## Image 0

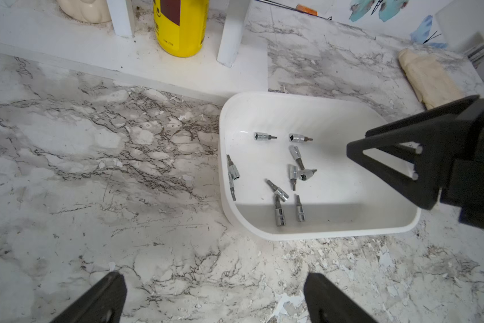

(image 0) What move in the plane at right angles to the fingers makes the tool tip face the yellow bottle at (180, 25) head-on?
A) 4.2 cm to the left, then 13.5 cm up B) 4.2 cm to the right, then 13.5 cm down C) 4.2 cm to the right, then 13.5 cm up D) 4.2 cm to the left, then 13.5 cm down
A
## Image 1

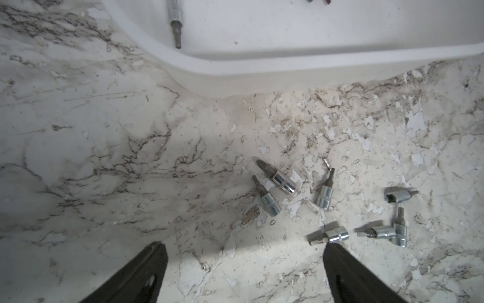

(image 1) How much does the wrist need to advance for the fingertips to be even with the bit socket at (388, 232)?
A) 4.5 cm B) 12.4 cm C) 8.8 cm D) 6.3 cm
A
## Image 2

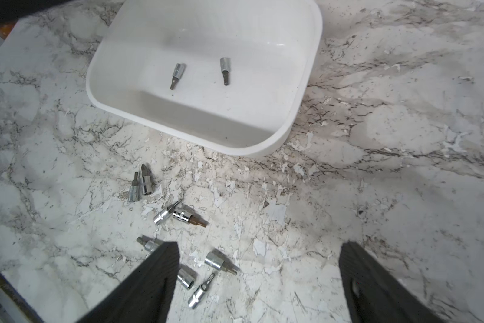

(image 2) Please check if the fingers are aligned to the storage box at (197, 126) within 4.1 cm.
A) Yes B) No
B
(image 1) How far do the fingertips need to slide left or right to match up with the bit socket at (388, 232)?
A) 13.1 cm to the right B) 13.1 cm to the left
A
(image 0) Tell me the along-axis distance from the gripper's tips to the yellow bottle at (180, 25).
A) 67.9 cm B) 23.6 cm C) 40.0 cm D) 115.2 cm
B
